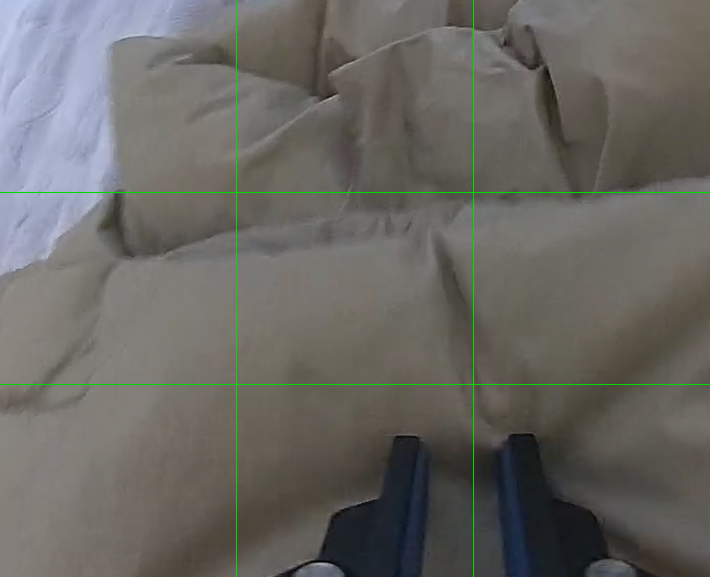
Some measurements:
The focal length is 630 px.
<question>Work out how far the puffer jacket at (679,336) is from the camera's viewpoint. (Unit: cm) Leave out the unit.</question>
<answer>9.7</answer>
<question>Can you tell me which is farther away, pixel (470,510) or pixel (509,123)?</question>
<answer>pixel (509,123)</answer>
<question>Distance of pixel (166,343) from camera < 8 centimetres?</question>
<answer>no</answer>
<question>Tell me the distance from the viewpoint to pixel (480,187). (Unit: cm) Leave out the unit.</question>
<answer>14.0</answer>
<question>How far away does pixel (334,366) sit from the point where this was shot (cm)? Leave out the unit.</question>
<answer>11.6</answer>
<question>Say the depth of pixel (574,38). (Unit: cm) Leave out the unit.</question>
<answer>12.6</answer>
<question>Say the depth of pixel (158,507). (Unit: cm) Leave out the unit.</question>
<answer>12.5</answer>
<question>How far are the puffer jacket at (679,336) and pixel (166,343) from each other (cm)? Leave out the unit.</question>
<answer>10.6</answer>
